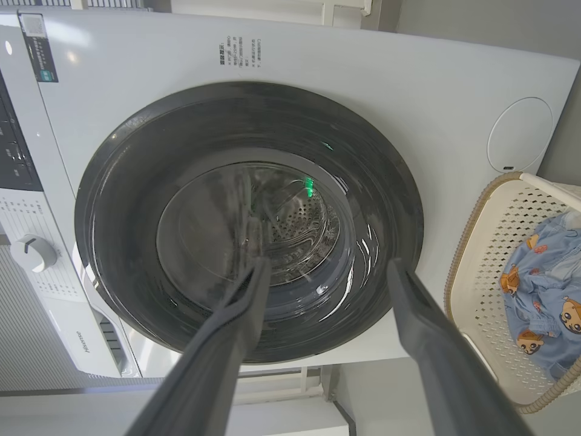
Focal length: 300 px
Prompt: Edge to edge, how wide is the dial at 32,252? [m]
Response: It measures about 0.050 m.

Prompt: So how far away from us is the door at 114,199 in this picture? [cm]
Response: Approximately 35.6 cm.

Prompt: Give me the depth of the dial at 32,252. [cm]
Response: The depth is 40.3 cm.

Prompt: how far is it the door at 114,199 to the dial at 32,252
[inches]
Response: Around 6.8 in, point to point.

